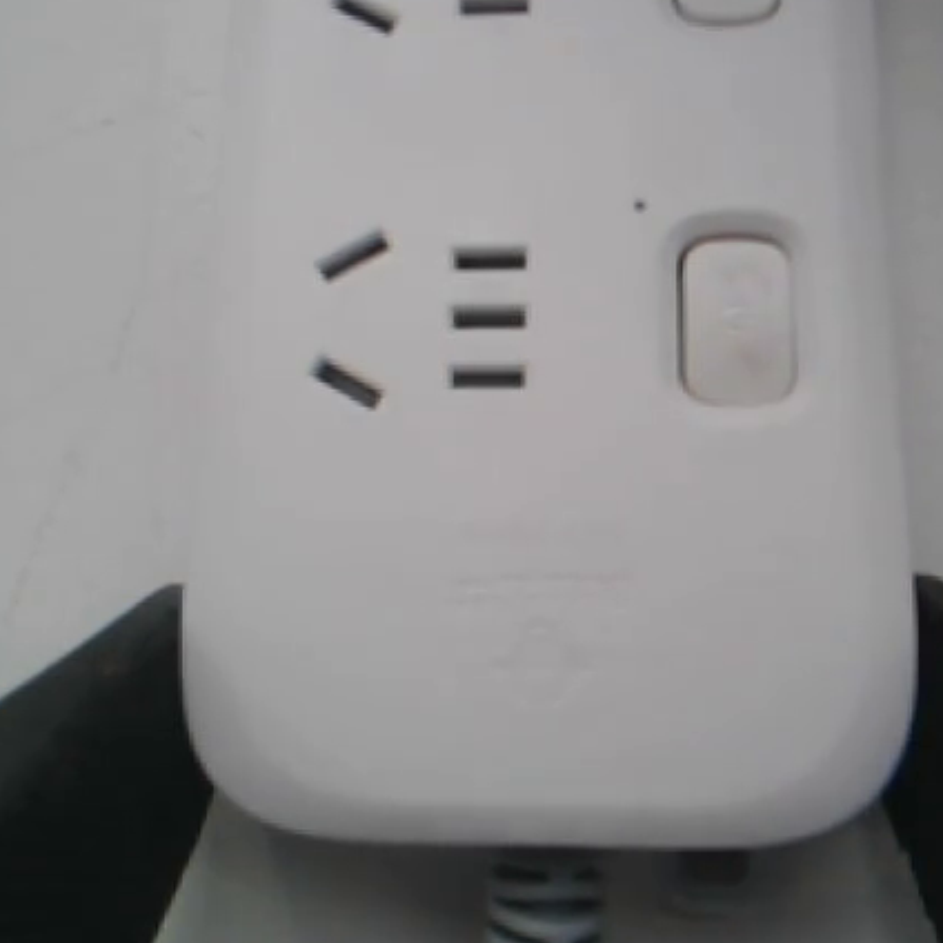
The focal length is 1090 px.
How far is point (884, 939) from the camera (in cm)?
12.3
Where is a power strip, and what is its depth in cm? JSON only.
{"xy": [546, 601], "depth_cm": 10.4}
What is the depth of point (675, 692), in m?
0.102
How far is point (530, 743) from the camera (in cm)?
10.2
